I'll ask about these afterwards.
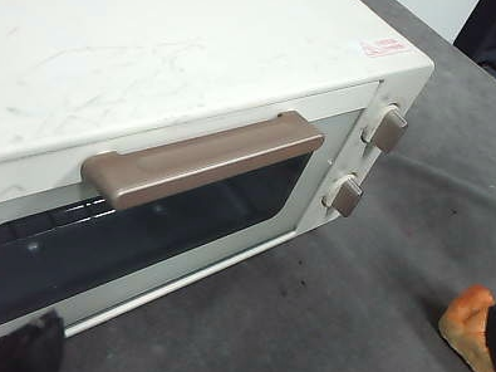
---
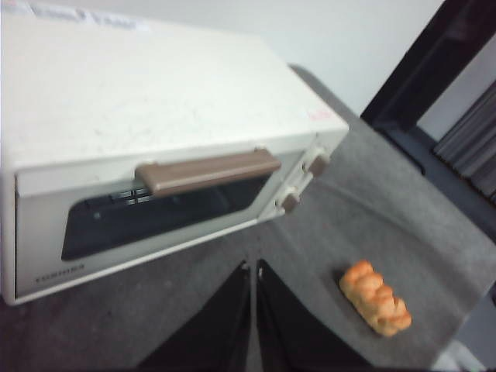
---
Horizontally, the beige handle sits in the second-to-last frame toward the left.
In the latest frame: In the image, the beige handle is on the left.
